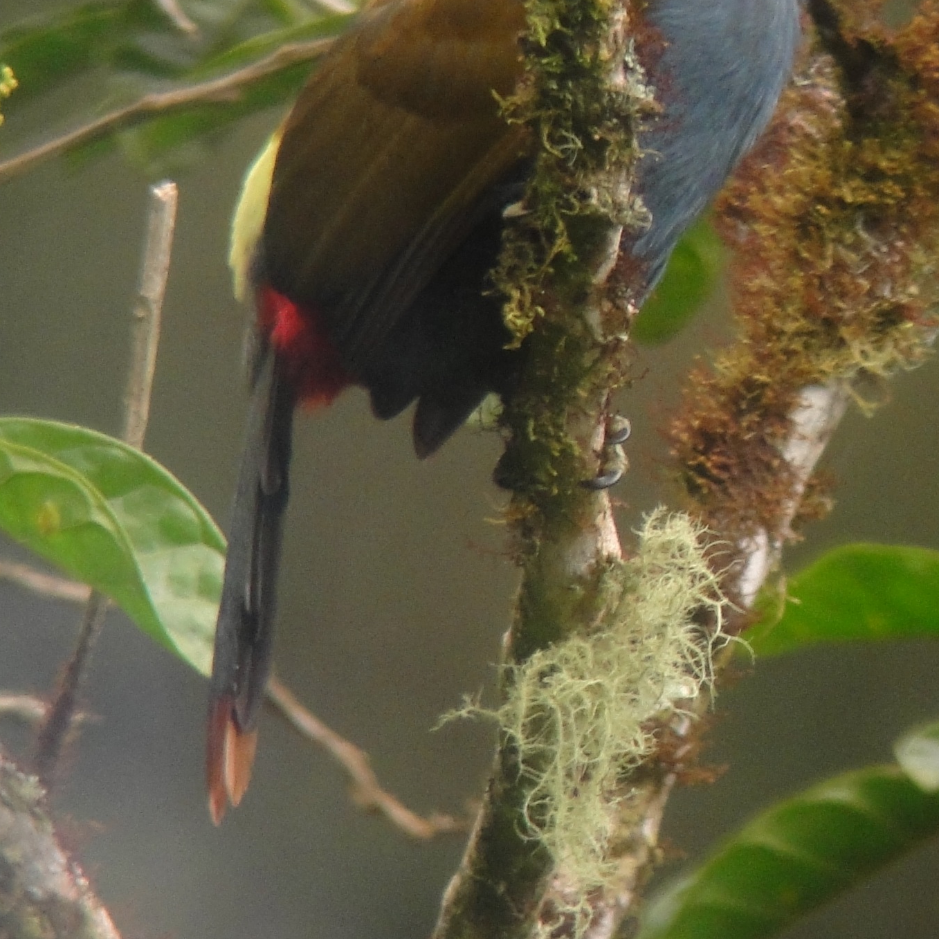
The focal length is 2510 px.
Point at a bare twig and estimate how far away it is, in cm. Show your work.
Position in the image: (132, 437)
Edges: (48, 782), (174, 186)
Size in the image = sqrt((174 - 48)**2 + (782 - 186)**2) = 609 px
True size ~ 19.8 cm
Depth = focal length * true size / size in the image = 2510 * 19.8 / 609 = 81.6 cm
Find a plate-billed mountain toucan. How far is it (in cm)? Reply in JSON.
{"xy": [457, 164], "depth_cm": 79.7}
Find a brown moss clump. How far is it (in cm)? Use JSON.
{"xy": [860, 211], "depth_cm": 83.0}
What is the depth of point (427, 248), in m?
0.805
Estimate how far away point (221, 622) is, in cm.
81.9
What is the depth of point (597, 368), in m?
0.711
